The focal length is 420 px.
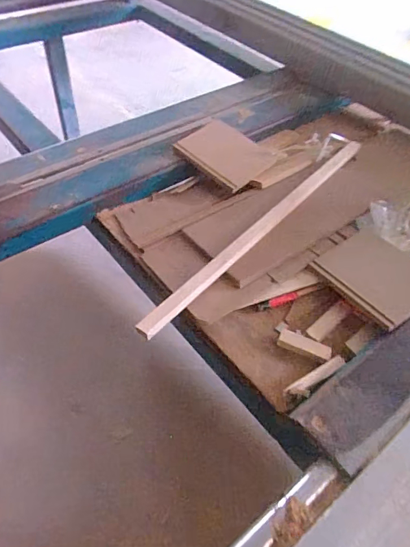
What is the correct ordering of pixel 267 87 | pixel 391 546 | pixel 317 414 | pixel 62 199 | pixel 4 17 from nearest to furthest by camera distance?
pixel 391 546 → pixel 317 414 → pixel 62 199 → pixel 267 87 → pixel 4 17

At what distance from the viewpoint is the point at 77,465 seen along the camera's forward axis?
3.778ft

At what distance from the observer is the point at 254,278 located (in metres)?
0.50

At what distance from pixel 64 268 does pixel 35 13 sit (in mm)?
772

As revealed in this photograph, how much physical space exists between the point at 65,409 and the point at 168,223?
912 mm

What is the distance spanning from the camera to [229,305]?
0.48 meters

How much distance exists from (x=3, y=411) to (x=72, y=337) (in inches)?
11.47

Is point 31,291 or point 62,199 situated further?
point 31,291

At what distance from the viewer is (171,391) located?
4.069 feet

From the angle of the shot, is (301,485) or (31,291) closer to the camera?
(301,485)

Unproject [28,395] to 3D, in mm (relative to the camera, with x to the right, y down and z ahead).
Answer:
(-541, 373, 1285)

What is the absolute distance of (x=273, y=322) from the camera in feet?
1.58

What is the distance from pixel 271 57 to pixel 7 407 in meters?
1.19

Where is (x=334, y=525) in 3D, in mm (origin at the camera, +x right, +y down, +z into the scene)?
(99, 193, 321)

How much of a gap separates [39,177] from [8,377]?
3.160 ft

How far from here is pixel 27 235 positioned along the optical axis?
515mm

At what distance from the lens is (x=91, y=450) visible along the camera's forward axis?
117.8cm

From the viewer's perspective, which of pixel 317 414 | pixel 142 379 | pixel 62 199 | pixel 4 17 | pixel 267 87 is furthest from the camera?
pixel 142 379

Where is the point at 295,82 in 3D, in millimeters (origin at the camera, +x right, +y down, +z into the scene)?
(169, -357, 785)

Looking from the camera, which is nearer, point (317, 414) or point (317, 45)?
point (317, 414)

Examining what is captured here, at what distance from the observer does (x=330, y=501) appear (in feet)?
1.10

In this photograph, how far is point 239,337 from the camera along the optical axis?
0.46 m

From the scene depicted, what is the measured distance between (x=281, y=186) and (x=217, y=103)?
0.23 m
